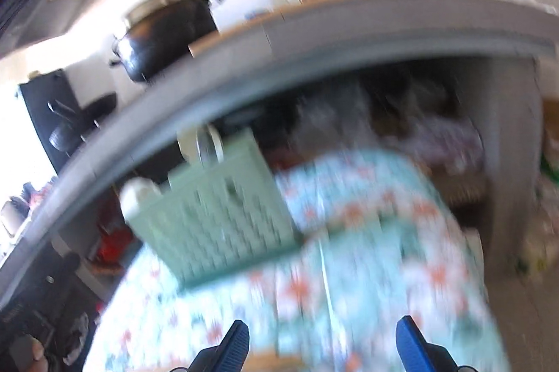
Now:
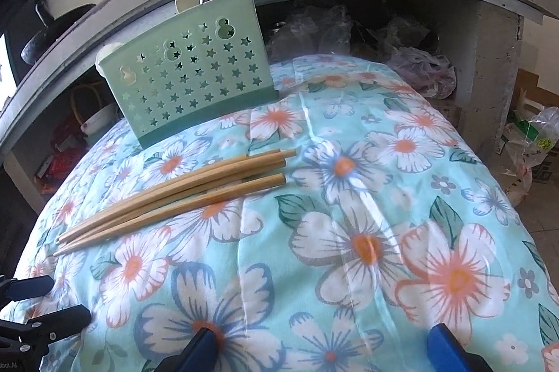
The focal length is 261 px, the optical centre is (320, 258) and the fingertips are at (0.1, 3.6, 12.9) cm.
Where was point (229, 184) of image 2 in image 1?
out of view
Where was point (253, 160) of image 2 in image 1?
[280, 361]
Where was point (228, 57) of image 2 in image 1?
[242, 213]
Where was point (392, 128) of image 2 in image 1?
[404, 295]
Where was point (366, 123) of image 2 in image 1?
[380, 290]
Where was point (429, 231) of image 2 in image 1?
out of view
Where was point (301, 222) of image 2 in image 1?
out of view
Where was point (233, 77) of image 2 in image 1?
[253, 230]
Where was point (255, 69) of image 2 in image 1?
[271, 220]
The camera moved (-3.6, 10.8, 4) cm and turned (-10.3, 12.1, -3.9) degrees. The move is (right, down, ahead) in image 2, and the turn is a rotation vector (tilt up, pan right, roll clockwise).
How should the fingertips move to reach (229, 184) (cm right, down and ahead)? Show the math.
In image 1: out of view, so can't triangulate
Estimated depth ≈ 16.3 cm
Right of the camera ≈ -6.1 cm
Down from the camera ≈ -5.0 cm
Offset = (right, down, depth) - fingertips = (-6.1, -5.0, 16.3) - (0.1, 3.6, 12.9) = (-6.2, -8.6, 3.4) cm
If I closed now, would that point be between the fingertips? no
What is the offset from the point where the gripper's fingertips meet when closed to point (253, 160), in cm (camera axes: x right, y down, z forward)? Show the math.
In image 1: (280, 361)
Lens distortion: too large to triangulate
Estimated depth ≈ 15.8 cm
Right of the camera ≈ -4.4 cm
Down from the camera ≈ -6.4 cm
Offset = (right, down, depth) - fingertips = (-4.4, -6.4, 15.8) - (0.1, 3.6, 12.9) = (-4.5, -10.0, 2.9) cm
If I closed now, would that point be between the fingertips? no
